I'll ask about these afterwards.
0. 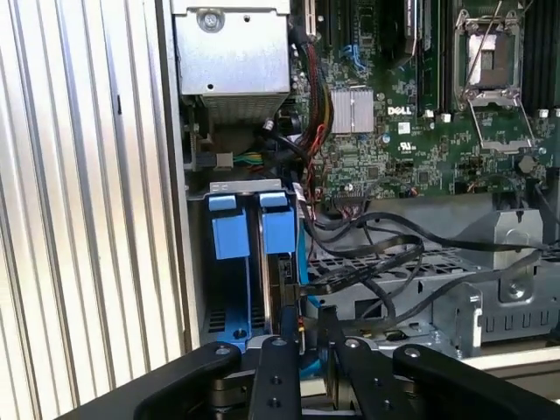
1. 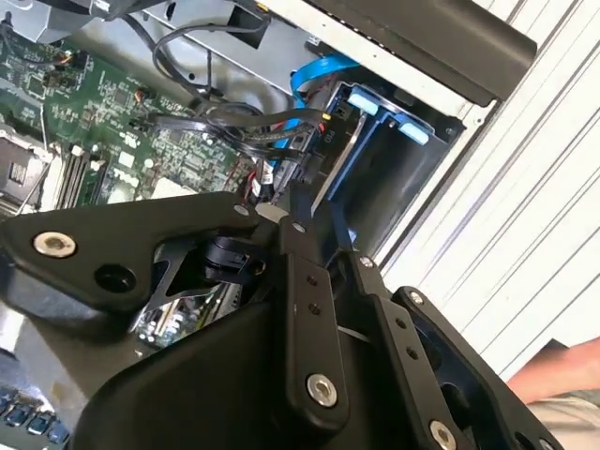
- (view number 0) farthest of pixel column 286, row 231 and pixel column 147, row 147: Pixel column 147, row 147.
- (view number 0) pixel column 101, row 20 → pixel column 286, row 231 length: 28 cm.
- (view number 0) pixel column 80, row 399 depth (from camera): 36 cm.
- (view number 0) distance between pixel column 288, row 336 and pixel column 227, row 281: 23 cm.
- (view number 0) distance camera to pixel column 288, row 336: 12 cm.
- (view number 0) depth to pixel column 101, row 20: 33 cm.
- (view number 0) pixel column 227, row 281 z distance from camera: 35 cm.
